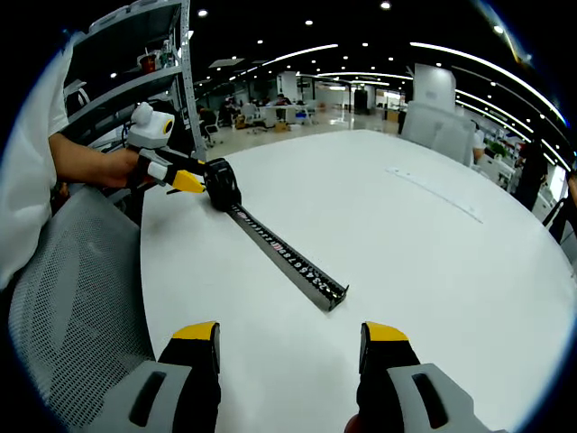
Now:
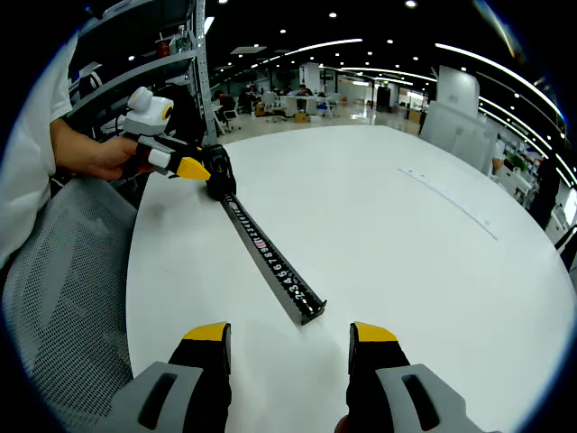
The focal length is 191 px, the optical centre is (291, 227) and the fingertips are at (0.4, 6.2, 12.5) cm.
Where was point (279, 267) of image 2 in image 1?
[299, 265]
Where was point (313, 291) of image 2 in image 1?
[334, 281]
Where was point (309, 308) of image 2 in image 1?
[334, 295]
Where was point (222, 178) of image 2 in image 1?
[227, 190]
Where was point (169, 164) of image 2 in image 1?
[165, 177]
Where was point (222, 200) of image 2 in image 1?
[229, 211]
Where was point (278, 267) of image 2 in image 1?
[298, 265]
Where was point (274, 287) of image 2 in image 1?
[298, 282]
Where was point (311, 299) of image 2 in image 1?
[334, 287]
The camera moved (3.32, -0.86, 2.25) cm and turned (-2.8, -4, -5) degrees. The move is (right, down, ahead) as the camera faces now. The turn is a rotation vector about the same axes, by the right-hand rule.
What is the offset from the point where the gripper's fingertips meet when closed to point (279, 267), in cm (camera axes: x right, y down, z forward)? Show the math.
Same point in image 1: (299, 265)
Lens distortion: small
Corrected for the turn = (299, 265) rotated by (2.8, 4, 5) degrees = (309, 257)
Parallax in x = 309 - 279 = 30 px
Pixels from centre = 309 - 291 = 18 px
Depth = (focal length · move right - pixels from centre · move ahead) / parallax = (191 · 3.32 - 18 · 2.25) / 30 = (634.12 - 40.5) / 30 = 593.62 / 30 = 19.8 cm
Right of the camera ≈ -1.4 cm
Down from the camera ≈ 4.2 cm
Offset = (right, down, depth) - fingertips = (-1.4, 4.2, 19.8) - (0.4, 6.2, 12.5) = (-1.8, -2.0, 7.3) cm
If I closed now, would that point be between the fingertips? no
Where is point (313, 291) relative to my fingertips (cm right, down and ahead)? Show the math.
Same point in image 1: (334, 281)
Lens distortion: small
Corrected for the turn = (334, 281) rotated by (2.8, 4, 5) degrees = (343, 276)
Parallax in x = 343 - 313 = 30 px
Pixels from centre = 343 - 291 = 52 px
Depth = (focal length · move right - pixels from centre · move ahead) / parallax = (191 · 3.32 - 52 · 2.25) / 30 = (634.12 - 117) / 30 = 517.12 / 30 = 17.2 cm
Right of the camera ≈ 2.0 cm
Down from the camera ≈ 6.0 cm
Offset = (right, down, depth) - fingertips = (2.0, 6.0, 17.2) - (0.4, 6.2, 12.5) = (1.6, -0.2, 4.7) cm
If I closed now, would that point be between the fingertips? no
